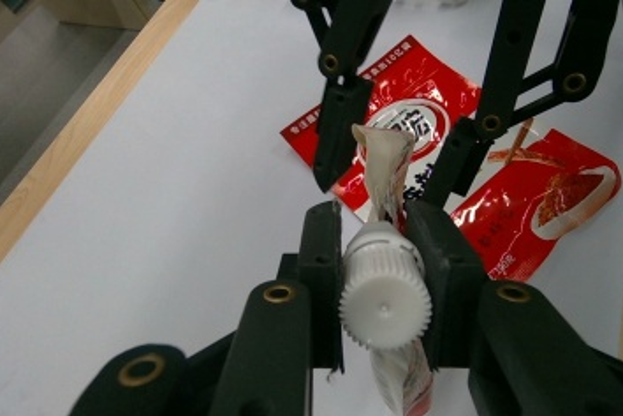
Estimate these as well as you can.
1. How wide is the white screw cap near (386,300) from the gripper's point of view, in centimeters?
1.6 centimeters
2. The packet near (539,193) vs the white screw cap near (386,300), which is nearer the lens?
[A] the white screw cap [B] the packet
A
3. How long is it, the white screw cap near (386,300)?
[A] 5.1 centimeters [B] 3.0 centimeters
B
